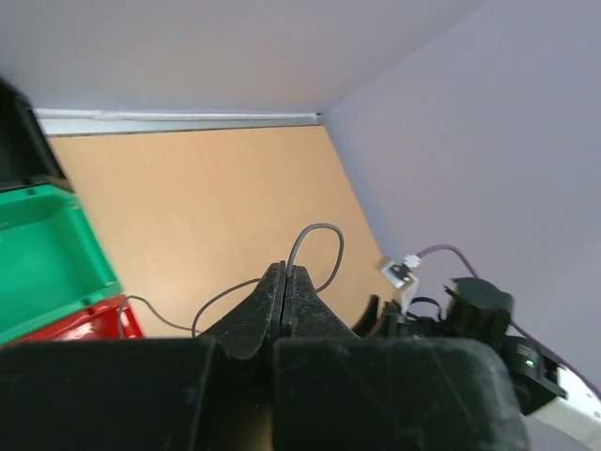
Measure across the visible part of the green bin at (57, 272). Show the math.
Actual size ≈ 12.0 cm
Edges: (7, 191), (61, 317)
Size in pixels = sqrt((61 - 7)^2 + (317 - 191)^2) = 137 px
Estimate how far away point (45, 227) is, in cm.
39.6
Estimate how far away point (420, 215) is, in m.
0.856
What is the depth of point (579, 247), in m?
0.694
